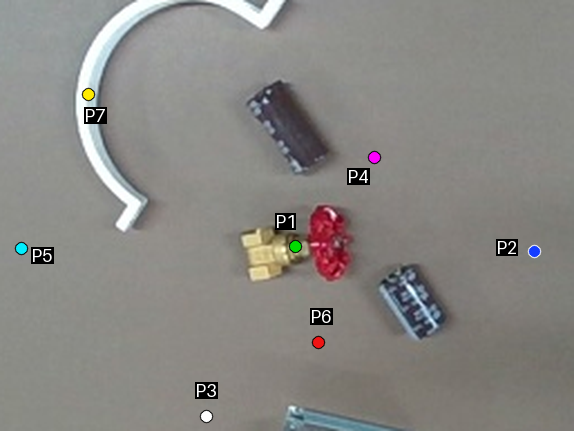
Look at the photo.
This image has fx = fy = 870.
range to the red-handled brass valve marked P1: 61.2 cm
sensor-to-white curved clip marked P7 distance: 61.1 cm
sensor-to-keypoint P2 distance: 61.6 cm
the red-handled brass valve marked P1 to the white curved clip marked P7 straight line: 18.0 cm
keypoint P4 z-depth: 61.7 cm
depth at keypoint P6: 64.1 cm
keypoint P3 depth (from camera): 65.7 cm
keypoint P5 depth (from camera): 65.2 cm
